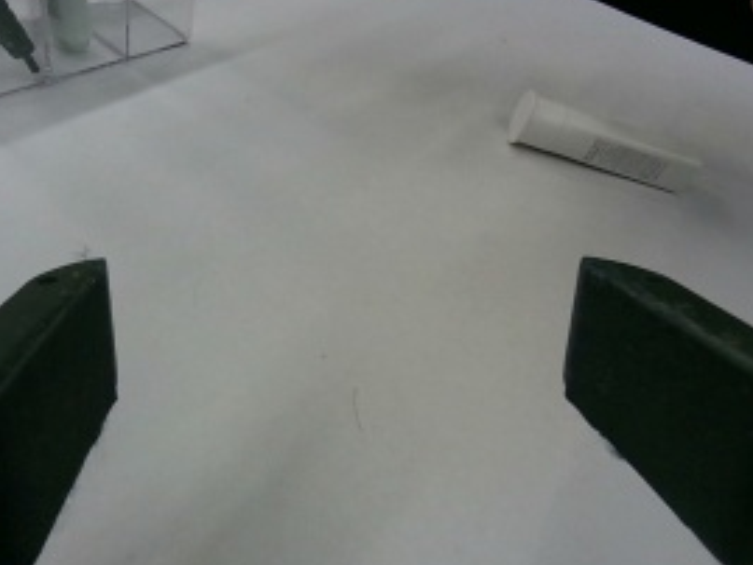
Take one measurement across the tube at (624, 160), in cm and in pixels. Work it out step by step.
Actual size ~ 9.3 cm
Opposite edges: (513, 113), (685, 186)
Size in pixels = sqrt((685 - 513)**2 + (186 - 113)**2) = 187 px
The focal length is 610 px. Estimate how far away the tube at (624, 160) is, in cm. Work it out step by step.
Distance = focal length * actual size / size in pixels = 610 * 9.3 / 187 = 30.3 cm
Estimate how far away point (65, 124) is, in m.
0.254
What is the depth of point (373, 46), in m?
0.362
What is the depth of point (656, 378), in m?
0.080
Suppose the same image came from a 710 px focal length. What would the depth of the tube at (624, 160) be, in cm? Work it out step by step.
Distance = focal length * actual size / size in pixels = 710 * 9.3 / 187 = 35.3 cm
